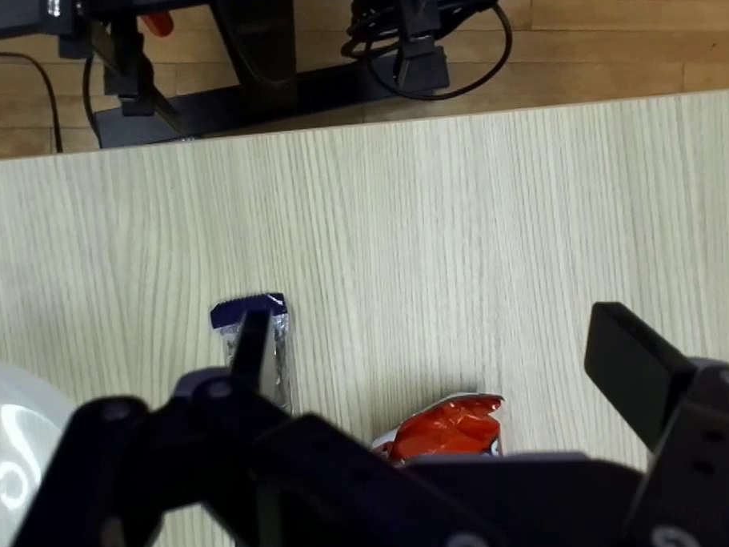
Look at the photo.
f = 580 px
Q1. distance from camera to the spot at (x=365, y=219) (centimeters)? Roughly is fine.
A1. 37 cm

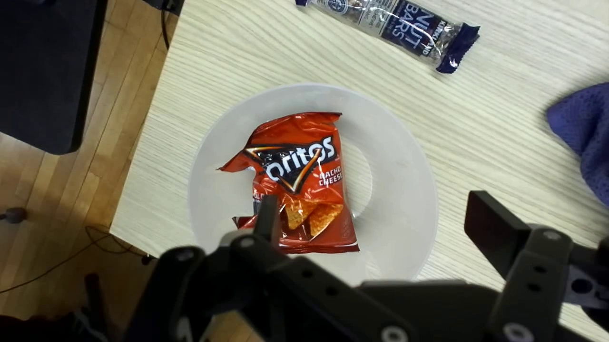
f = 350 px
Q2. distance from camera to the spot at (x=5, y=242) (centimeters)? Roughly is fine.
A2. 143 cm

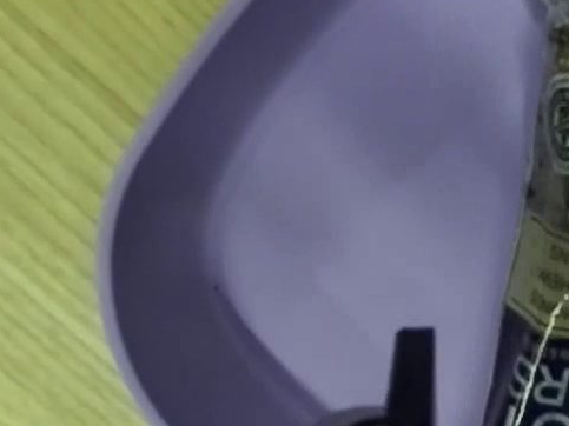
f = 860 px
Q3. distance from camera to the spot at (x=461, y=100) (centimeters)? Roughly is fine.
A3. 20 cm

